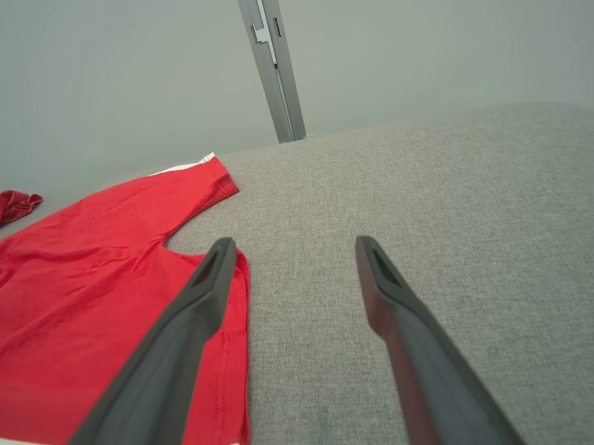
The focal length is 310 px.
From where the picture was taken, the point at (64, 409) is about 16.9 centimeters away.
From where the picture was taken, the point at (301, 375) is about 17.1 centimeters away.
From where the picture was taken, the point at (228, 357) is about 18.2 centimeters away.
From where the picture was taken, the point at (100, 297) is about 24.0 centimeters away.
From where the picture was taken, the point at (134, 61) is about 60.7 centimeters away.
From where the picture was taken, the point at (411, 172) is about 29.2 centimeters away.
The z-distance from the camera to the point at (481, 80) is 62.3 centimeters.
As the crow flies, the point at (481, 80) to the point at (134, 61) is 71.5 centimeters.
